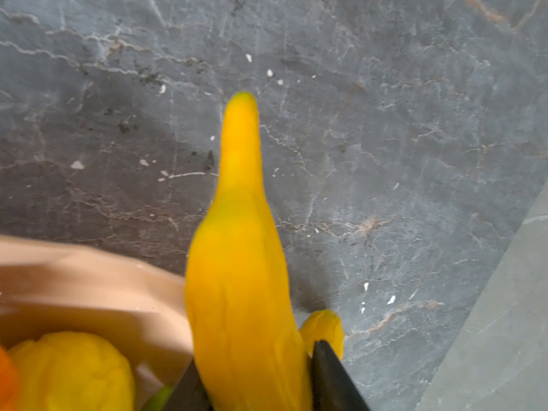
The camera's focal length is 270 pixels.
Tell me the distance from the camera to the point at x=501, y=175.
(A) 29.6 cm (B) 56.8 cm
(A) 29.6 cm
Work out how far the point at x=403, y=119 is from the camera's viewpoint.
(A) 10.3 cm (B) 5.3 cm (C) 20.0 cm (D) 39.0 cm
(C) 20.0 cm
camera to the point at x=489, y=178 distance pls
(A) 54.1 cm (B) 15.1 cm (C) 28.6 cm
(C) 28.6 cm
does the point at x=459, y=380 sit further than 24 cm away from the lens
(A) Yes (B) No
(A) Yes
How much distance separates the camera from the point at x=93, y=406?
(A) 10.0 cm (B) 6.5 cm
(A) 10.0 cm
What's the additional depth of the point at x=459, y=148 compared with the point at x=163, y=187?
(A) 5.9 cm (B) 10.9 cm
(B) 10.9 cm
